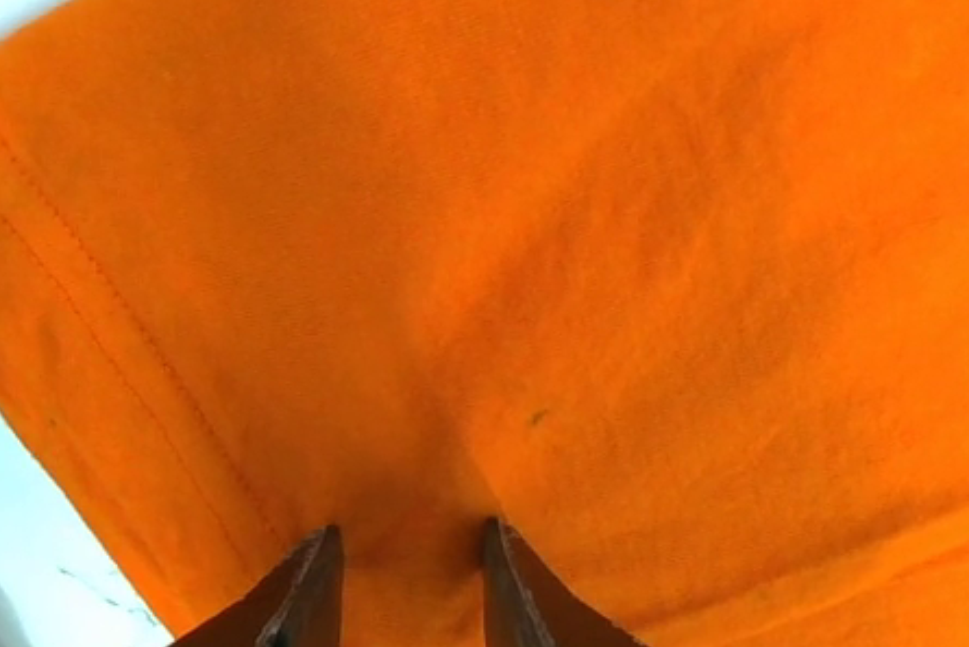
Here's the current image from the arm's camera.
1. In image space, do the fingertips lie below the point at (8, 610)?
no
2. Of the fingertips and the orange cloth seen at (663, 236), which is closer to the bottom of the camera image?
the fingertips
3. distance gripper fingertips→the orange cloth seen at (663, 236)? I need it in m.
about 0.066 m
